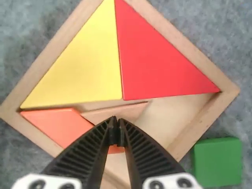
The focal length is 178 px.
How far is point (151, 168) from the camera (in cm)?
8.1
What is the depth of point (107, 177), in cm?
13.9
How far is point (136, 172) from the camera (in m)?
0.08
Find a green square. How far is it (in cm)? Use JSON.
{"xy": [217, 161], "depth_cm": 13.7}
